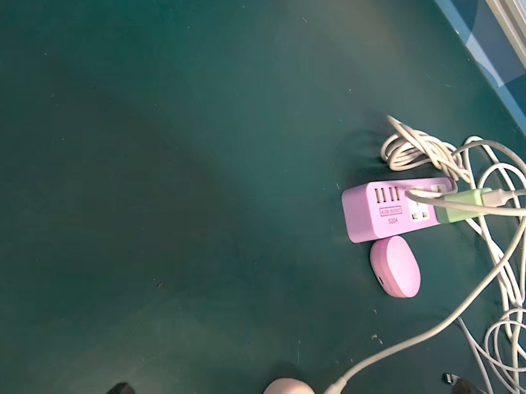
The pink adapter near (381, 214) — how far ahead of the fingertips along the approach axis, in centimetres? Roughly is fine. 19
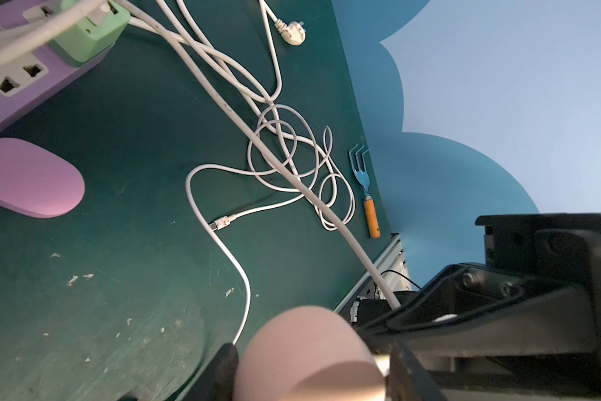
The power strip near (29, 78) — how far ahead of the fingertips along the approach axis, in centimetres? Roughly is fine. 14
